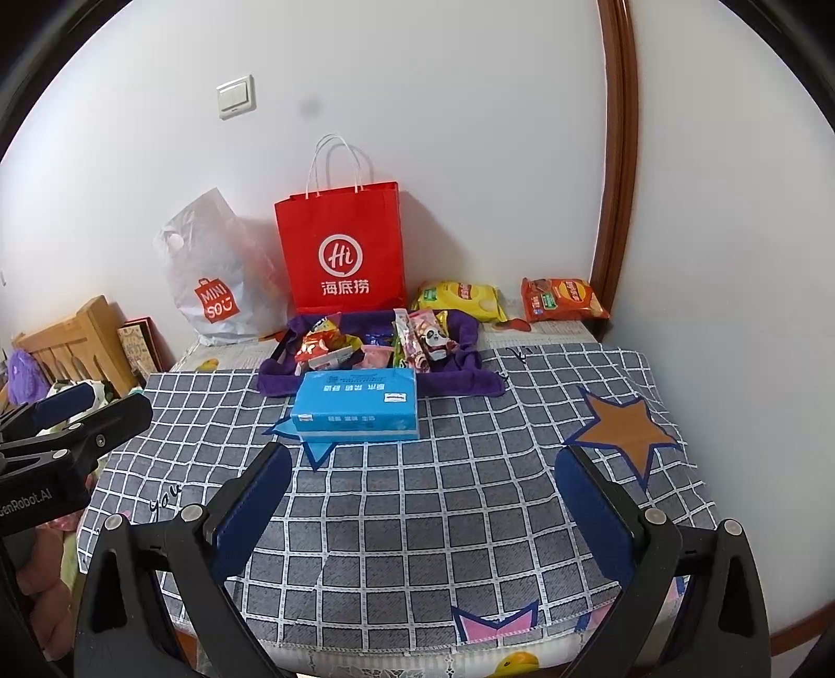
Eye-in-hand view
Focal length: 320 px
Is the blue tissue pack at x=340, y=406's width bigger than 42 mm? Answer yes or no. Yes.
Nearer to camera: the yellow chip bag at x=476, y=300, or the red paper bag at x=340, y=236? The red paper bag is closest.
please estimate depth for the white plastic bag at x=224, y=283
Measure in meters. It's roughly 0.527 m from the lens.
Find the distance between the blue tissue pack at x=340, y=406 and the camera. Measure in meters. That's 0.374 m.
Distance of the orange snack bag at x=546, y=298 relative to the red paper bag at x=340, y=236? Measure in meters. They're about 0.440 m apart.
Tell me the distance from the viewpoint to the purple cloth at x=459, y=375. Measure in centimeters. The camera is 44.9 cm from the purple cloth at x=459, y=375.
